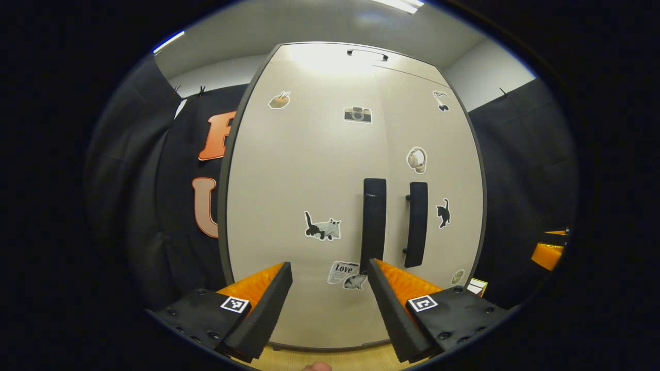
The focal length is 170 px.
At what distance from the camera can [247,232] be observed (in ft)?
0.690

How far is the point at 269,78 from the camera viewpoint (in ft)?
0.851

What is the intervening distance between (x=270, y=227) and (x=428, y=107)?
15.24 inches

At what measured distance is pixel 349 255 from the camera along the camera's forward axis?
0.698 ft

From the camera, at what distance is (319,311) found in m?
0.198

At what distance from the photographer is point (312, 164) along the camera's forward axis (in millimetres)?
230

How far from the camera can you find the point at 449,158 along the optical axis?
24.0 cm

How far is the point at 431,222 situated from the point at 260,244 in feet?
0.873

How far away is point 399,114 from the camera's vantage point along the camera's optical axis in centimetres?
25.1

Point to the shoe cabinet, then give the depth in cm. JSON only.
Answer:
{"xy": [309, 170], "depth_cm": 22.8}

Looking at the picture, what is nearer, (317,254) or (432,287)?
(432,287)

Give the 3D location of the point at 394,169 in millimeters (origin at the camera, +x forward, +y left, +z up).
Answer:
(232, -97, 33)

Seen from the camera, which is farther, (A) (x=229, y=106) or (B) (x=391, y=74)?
(A) (x=229, y=106)

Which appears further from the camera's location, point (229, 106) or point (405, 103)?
point (229, 106)

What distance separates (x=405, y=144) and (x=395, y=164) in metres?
0.046

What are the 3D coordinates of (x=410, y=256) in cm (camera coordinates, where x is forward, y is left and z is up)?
(19.1, -11.2, -10.7)

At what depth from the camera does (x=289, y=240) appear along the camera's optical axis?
0.697 feet

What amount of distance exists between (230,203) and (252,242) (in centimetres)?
7.5

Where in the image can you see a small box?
(479, 285)
